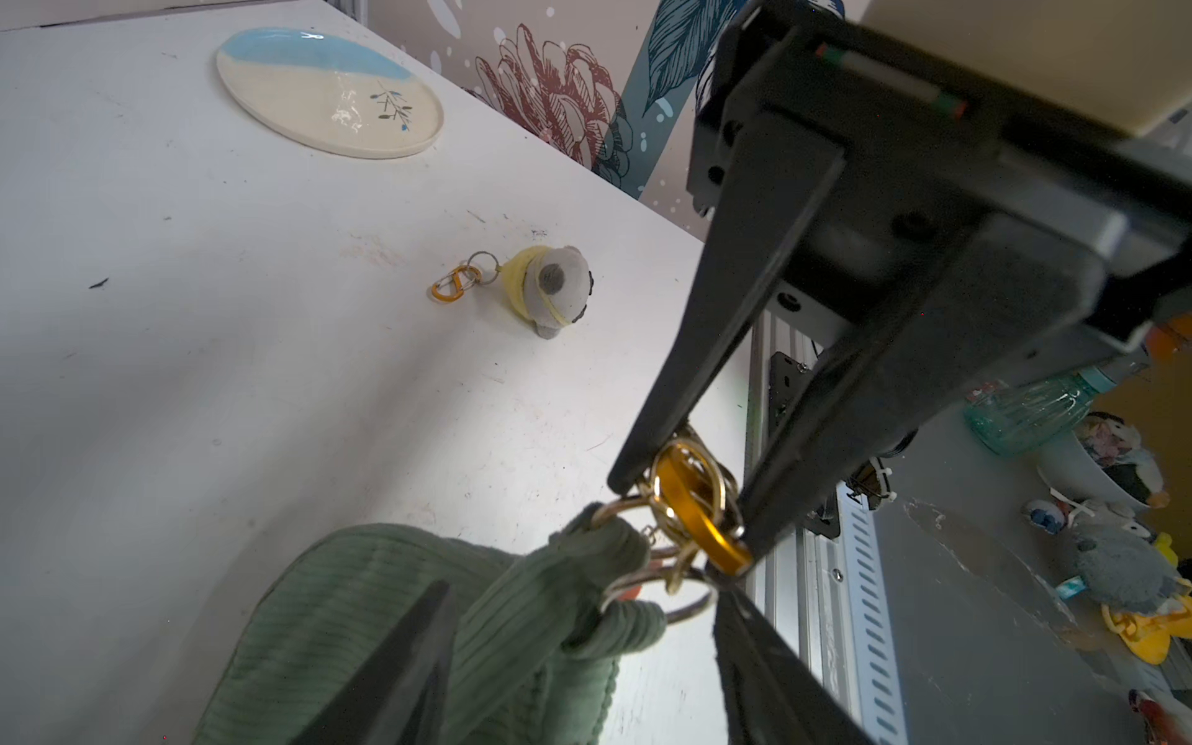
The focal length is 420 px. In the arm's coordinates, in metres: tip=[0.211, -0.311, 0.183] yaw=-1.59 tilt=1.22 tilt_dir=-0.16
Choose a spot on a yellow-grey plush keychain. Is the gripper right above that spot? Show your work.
Yellow-grey plush keychain: at (547, 290)
Where the gripper would land: (466, 687)
Error right in the image ≈ 0.009 m
Error up in the image ≈ 0.236 m
Image right, in the arm's axes = (cos(yaw), sin(yaw)) = (cos(-1.59), sin(-1.59)) = (-0.019, -1.000)
Image up, in the arm's axes = (-sin(yaw), cos(yaw)) = (1.000, -0.019)
Move = error right * image right + error up * image up = 0.009 * (-0.019, -1.000) + 0.236 * (1.000, -0.019) = (0.236, -0.013) m
New position = tip + move = (0.211, -0.311) + (0.236, -0.013) = (0.447, -0.324) m
Length of the move = sqrt(0.236^2 + (-0.013)^2) = 0.236 m
Lined up (within 0.02 m)? 0.236 >= 0.02, so no
